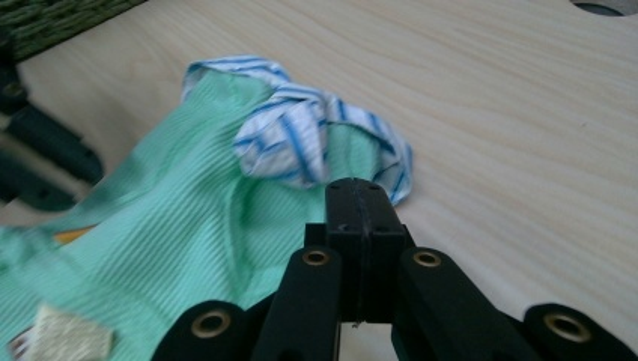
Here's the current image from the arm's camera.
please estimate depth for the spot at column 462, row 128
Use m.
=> 0.18
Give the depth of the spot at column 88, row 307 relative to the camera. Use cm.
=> 13
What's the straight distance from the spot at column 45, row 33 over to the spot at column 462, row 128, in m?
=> 0.32
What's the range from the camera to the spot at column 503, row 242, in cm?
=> 14
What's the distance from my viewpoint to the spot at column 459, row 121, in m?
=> 0.18
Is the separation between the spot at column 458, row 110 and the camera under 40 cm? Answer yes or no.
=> Yes.
